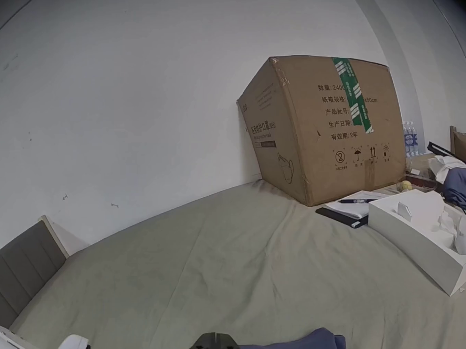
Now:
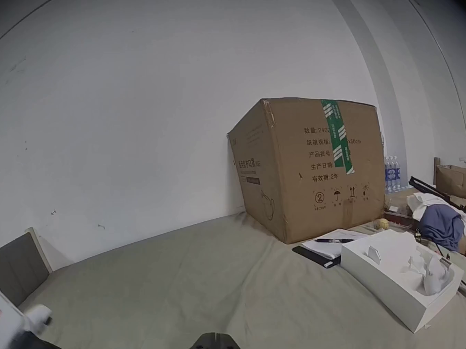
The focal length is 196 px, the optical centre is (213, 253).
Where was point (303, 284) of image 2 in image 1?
[331, 245]
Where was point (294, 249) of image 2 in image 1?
[317, 211]
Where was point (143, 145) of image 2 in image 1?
[150, 119]
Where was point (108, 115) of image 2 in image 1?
[110, 94]
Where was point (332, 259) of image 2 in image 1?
[359, 218]
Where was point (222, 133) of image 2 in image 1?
[231, 100]
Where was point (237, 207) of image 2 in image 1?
[253, 175]
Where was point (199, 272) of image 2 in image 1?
[219, 238]
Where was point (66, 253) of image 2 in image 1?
[82, 236]
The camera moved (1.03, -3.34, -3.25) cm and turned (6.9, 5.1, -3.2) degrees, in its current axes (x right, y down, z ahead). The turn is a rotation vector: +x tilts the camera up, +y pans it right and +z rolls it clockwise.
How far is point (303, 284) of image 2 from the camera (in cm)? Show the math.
Same point in image 1: (331, 245)
Lens distortion: too large to triangulate
Depth by eye ~ 43.5 cm
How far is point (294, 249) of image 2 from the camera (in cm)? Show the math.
Same point in image 1: (317, 211)
Lens distortion: too large to triangulate
Depth by eye ~ 60.0 cm
